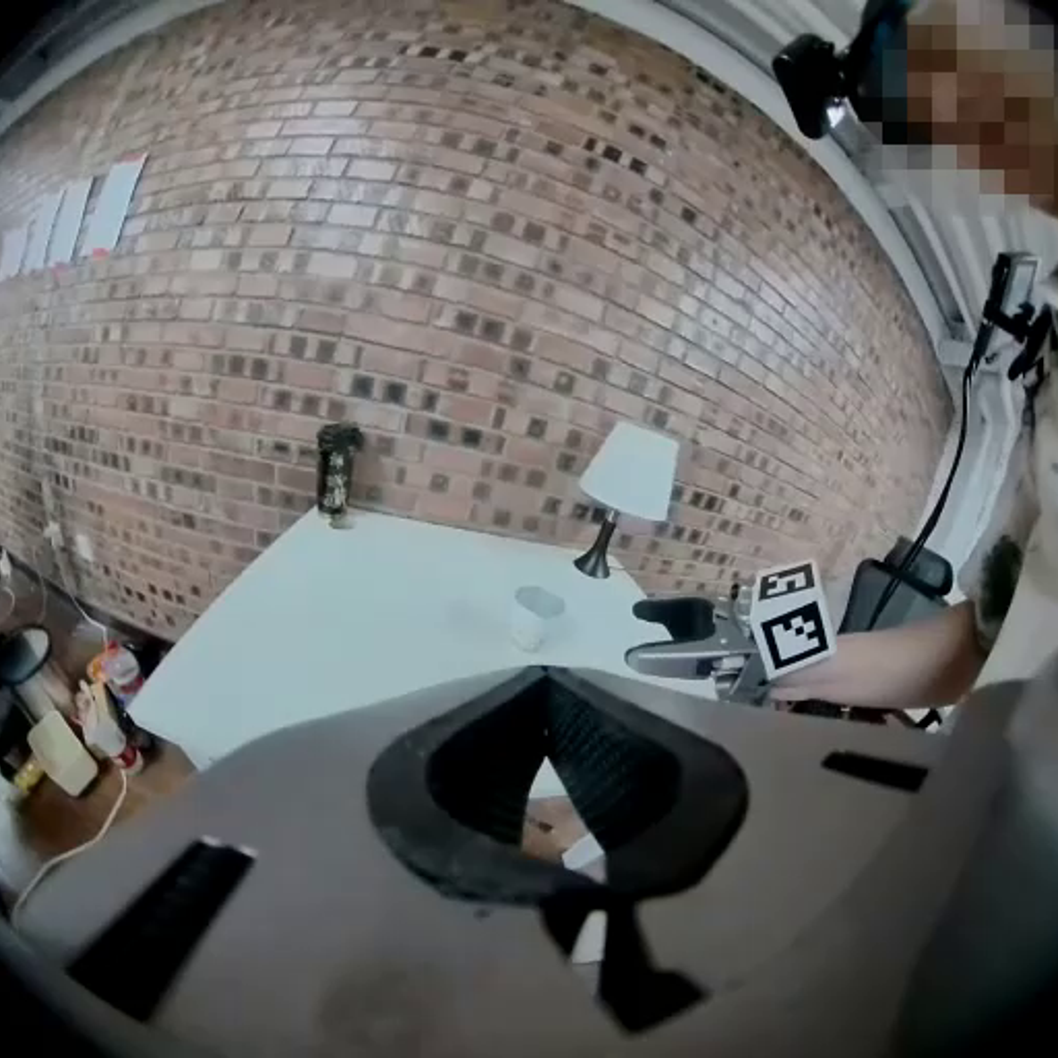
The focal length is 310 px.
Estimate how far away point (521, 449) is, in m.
0.73
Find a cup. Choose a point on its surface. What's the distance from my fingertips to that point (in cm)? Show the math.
Where the fingertips would meet: at (563, 667), depth: about 11.0 cm
Cup: at (536, 608), depth: about 44.1 cm
Forward = object depth - fingertip depth = 44.1 - 11.0 = 33.1 cm
Right of the fingertips: about -1.6 cm
Down from the fingertips: about 6.9 cm
Straight-line distance = sqrt(forward^2 + right^2 + down^2) = sqrt(33.1^2 + (-1.6)^2 + 6.9^2) = 33.8 cm
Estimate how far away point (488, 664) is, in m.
0.41
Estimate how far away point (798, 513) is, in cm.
107.1
